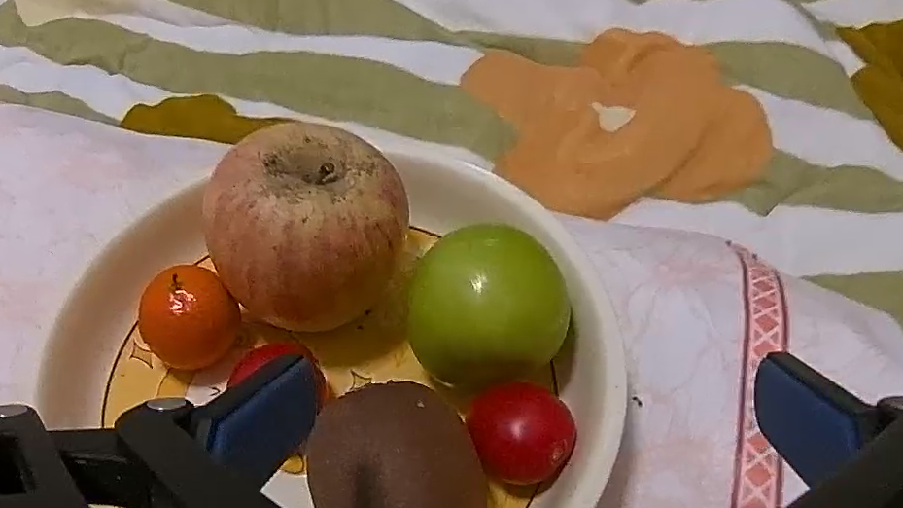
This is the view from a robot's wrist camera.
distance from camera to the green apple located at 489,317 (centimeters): 21
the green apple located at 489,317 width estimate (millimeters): 50
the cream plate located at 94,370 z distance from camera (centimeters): 22
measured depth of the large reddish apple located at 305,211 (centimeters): 21
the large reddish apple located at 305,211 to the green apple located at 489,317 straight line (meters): 0.06
